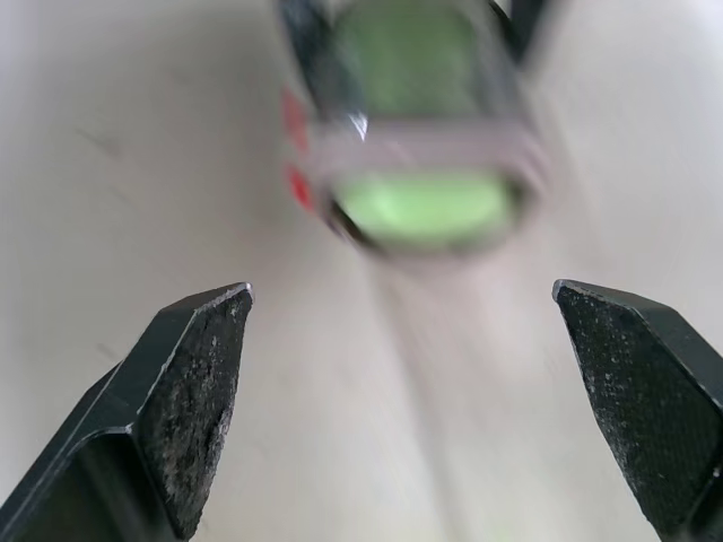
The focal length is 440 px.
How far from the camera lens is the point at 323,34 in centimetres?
11.9

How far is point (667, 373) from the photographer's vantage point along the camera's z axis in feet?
0.215

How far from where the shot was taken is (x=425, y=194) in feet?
0.369

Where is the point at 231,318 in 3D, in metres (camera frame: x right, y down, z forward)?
(-0.026, 0.010, 0.088)

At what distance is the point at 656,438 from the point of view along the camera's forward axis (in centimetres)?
6.9

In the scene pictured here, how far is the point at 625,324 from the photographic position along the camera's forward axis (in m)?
0.076

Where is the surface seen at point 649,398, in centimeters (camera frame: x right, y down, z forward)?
(4.6, 2.0, 7.0)

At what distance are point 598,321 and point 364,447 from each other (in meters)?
0.081

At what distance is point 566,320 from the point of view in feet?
0.320

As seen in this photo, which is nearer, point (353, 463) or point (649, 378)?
point (649, 378)

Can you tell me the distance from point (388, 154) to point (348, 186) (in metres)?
0.013

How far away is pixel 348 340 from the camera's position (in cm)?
14.3

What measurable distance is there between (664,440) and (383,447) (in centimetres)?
8.5

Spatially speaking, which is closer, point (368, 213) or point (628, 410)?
point (628, 410)

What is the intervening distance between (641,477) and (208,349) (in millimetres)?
76

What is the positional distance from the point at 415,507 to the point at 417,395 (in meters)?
0.033

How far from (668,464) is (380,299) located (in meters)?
0.093

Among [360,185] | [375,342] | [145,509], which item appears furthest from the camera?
[375,342]

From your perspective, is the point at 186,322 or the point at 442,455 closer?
the point at 186,322

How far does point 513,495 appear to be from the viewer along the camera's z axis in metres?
0.129

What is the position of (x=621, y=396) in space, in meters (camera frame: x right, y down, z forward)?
(0.046, 0.022, 0.078)

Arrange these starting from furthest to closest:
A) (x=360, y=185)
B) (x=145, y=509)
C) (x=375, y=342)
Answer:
(x=375, y=342) → (x=360, y=185) → (x=145, y=509)

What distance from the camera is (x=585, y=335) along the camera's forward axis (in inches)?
3.52
